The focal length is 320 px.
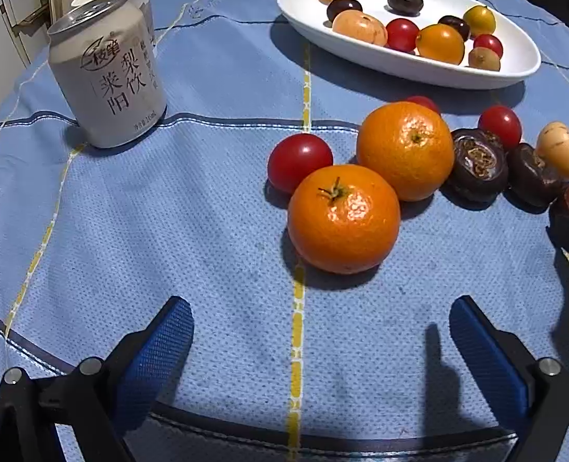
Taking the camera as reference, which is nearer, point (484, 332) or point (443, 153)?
point (484, 332)

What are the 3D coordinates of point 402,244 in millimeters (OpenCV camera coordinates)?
(55, 7, 141)

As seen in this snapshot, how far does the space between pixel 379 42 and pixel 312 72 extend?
55 mm

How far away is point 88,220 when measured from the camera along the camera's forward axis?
6.17 inches

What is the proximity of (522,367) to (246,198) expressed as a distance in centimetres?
13.8

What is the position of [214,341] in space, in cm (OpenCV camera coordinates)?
(-2.9, 4.5, 12.4)

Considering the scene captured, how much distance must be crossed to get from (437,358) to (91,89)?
0.218 m

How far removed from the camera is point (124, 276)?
0.140 m

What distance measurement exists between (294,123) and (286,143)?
50 mm

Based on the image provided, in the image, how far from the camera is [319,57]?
8.83 inches

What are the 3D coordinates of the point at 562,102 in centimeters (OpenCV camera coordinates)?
(27.0, -12.4, 20.4)

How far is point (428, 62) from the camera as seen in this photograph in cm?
16.0

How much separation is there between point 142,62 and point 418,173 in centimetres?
16.2

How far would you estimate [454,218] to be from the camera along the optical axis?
0.478 feet

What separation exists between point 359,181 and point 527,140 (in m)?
0.166

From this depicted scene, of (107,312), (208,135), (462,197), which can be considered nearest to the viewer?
(107,312)

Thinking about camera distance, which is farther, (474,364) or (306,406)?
(306,406)

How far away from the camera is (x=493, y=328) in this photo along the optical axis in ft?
0.258

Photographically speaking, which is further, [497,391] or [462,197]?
[462,197]

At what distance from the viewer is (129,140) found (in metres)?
0.181

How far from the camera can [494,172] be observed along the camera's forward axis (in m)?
0.136

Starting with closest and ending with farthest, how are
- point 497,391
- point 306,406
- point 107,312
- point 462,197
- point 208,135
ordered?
point 497,391 < point 306,406 < point 107,312 < point 462,197 < point 208,135

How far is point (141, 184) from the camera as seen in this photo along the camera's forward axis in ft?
0.551
